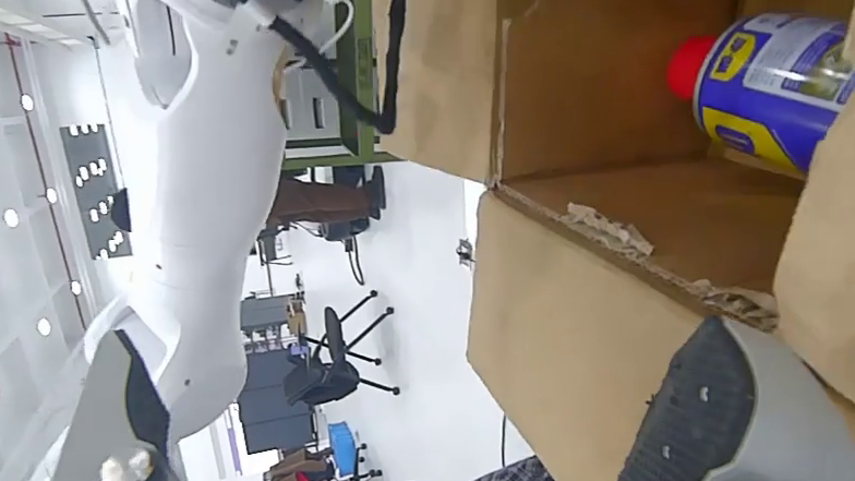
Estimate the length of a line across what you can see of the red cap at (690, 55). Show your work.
Physical span ≈ 3.1 cm
Opposite edges: (675, 93), (699, 36)
Span in the image = √((699 − 675)² + (93 − 36)²) = 62 px
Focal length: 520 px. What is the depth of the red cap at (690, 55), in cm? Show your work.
Depth = focal length × physical span ÷ span in the image = 520 × 3.1 ÷ 62 = 26.0 cm
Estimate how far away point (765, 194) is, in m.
0.250
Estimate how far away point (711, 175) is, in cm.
29.2
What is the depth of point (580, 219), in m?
0.236
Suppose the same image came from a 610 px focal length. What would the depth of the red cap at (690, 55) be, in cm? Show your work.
Depth = focal length × physical span ÷ span in the image = 610 × 3.1 ÷ 62 = 30.5 cm
